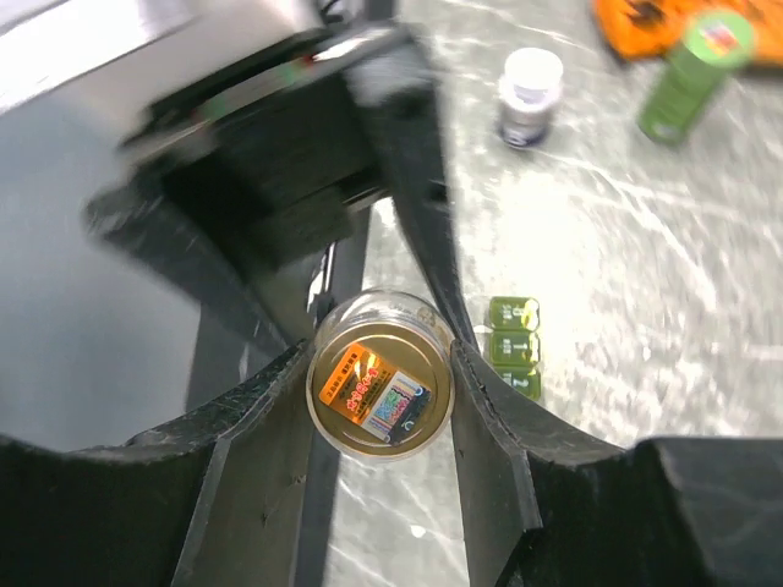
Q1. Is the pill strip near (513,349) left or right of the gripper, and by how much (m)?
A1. right: 0.098

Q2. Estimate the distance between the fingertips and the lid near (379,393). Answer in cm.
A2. 2.4

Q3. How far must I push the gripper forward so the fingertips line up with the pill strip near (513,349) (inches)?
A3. 5.5

